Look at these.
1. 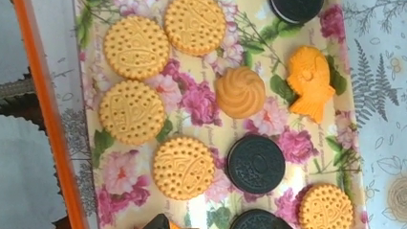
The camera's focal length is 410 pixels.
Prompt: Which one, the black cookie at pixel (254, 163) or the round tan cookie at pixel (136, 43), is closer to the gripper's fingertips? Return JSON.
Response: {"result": "black cookie"}

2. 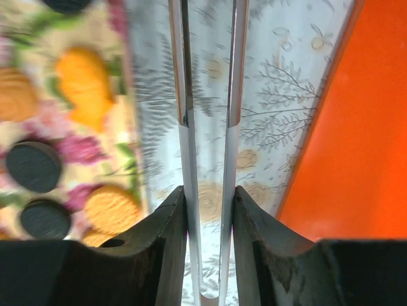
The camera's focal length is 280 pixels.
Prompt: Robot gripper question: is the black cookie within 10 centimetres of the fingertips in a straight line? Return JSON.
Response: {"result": false}

